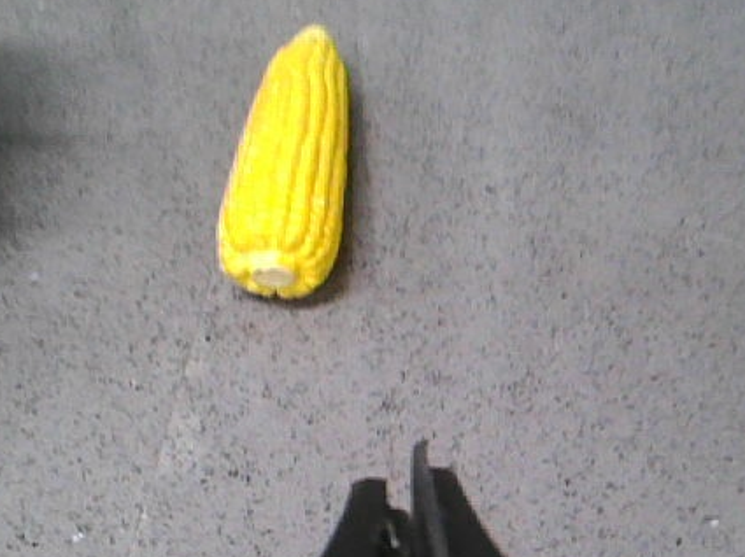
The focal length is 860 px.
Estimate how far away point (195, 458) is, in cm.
32.3
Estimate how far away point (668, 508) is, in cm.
30.5
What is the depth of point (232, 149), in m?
0.442
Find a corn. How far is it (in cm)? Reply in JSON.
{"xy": [284, 195], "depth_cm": 35.0}
